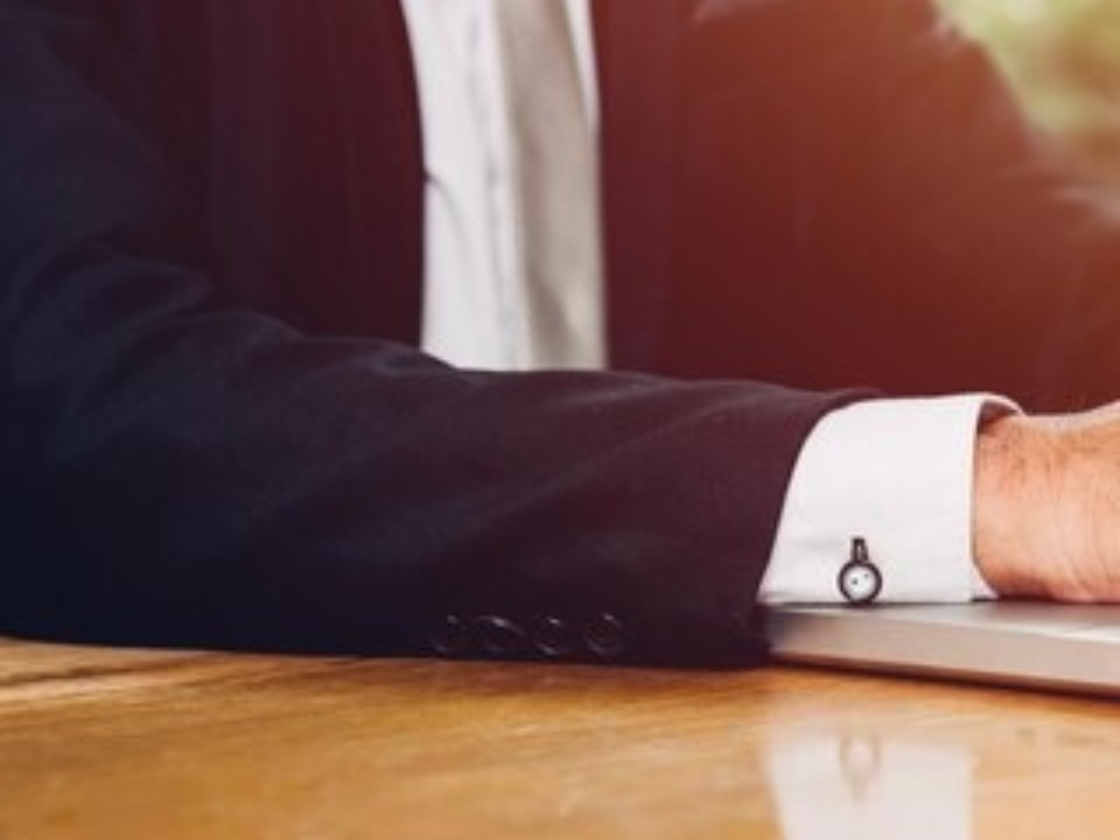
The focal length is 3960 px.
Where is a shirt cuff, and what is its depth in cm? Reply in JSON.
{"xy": [883, 505], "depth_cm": 104.9}
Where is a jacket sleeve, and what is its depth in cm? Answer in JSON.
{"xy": [953, 152], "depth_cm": 168.5}
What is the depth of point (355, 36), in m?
1.428
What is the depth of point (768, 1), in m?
1.659
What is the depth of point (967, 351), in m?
1.661
